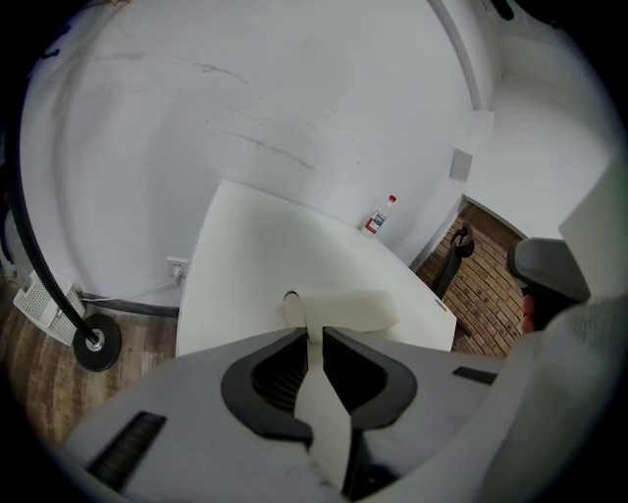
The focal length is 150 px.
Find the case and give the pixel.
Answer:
(343, 309)

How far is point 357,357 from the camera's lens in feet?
0.21

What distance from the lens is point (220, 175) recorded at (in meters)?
0.37

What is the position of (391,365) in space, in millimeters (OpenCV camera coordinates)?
(33, 50, 50)

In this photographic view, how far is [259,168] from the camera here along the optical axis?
411 mm

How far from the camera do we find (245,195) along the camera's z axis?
362 mm

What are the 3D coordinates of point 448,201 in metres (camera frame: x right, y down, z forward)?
(1.013, -0.364, 0.859)

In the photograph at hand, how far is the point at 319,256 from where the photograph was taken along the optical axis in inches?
11.82

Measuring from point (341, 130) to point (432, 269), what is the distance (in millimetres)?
1245

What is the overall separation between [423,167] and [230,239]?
104.0cm

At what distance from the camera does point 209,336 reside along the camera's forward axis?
0.09m

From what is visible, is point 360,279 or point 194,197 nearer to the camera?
point 360,279

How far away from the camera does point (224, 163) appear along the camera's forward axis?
0.36m

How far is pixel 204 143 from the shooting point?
0.980 ft

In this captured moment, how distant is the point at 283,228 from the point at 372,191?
53.8 centimetres

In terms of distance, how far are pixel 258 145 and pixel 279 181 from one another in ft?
0.43

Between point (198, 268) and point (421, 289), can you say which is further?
point (421, 289)

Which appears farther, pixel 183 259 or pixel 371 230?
pixel 371 230
